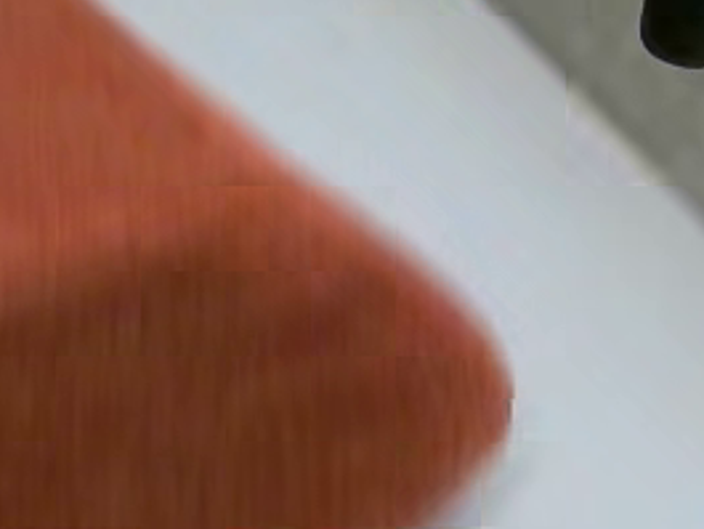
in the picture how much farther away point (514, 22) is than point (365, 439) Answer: 41.2 cm.
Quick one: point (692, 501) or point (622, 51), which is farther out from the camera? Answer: Point (622, 51).
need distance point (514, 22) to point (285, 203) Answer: 40.1 cm.
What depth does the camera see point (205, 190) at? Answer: 30.9 cm.
